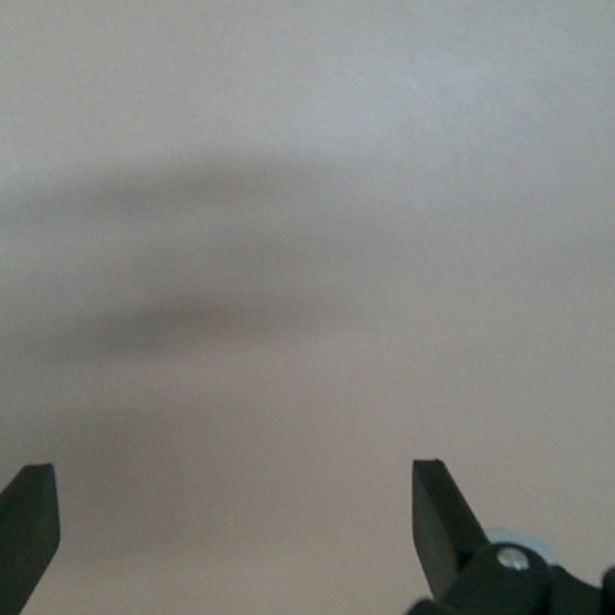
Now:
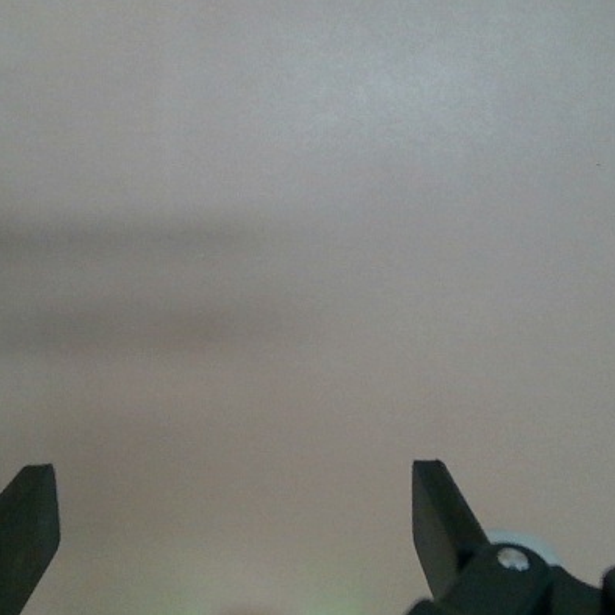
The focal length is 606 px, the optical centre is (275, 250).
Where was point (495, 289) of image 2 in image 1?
[610, 467]
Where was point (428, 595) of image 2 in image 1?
on the gripper
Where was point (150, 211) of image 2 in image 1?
[134, 411]
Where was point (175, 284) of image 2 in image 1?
[179, 500]
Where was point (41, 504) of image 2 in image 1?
on the gripper
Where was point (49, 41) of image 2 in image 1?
out of view
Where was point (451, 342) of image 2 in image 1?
[556, 540]
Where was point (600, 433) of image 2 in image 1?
out of view
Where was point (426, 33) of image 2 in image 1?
[482, 140]
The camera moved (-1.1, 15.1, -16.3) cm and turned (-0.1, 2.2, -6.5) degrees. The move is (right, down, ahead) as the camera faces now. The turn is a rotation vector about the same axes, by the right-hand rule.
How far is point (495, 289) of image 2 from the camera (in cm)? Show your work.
In image 1: (610, 467)
Lens distortion: small
Without the rotation = (610, 467) rotated by (0.1, -2.2, 6.5) degrees = (554, 496)
Shift in y = 496 − 289 = 207 px
Pixels from centre = 496 − 250 = 246 px
Depth = (focal length × move down − pixels from centre × move ahead) / shift = (606 × 15.1 − 246 × (-16.3)) / 207 = (9150.6 − (-4009.8)) / 207 = 13160.4 / 207 = 63.6 cm
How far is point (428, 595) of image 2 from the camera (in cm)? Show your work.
In image 1: it moves with the camera, so can't triangulate
Estimated depth ≈ 69.0 cm
